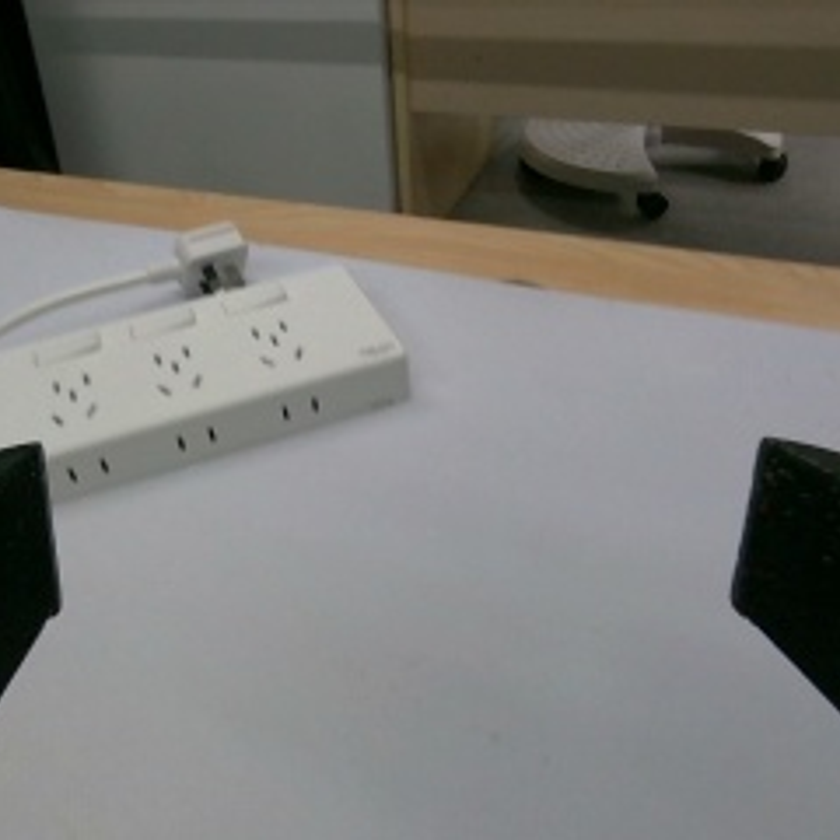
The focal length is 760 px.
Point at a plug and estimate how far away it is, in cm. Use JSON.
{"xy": [208, 246], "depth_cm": 38.7}
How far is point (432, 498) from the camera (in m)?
0.28
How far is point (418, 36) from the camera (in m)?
1.39
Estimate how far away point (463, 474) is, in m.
0.29
